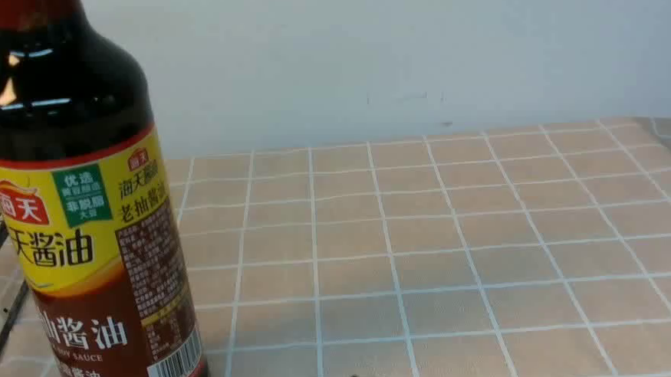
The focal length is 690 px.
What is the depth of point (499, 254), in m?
0.463
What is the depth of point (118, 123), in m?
0.234
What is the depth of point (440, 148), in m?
0.601
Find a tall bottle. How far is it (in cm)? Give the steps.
Location: (82, 231)
Edges: (7, 227), (164, 172)
Size in the image = √((164 - 7)² + (227 - 172)²) = 166 px
Real size ≈ 5.8 cm
Depth = focal length · real size / size in the image = 690 · 5.8 / 166 = 24.1 cm
